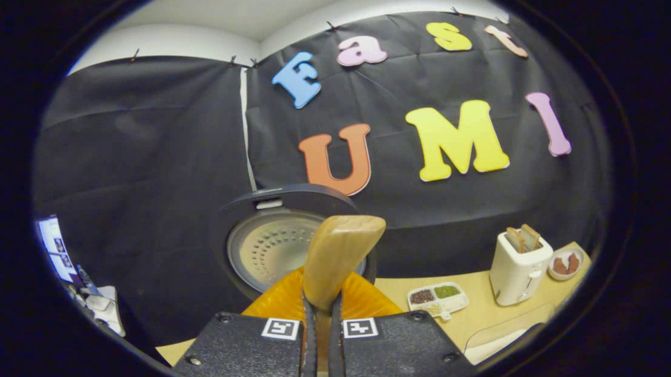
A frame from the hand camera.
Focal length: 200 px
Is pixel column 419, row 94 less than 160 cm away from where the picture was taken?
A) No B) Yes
B
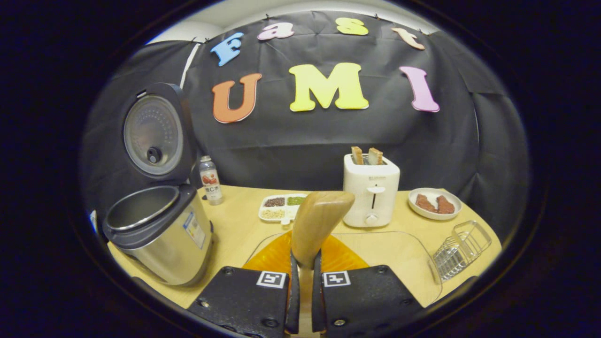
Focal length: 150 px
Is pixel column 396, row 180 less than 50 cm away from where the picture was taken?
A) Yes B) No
A
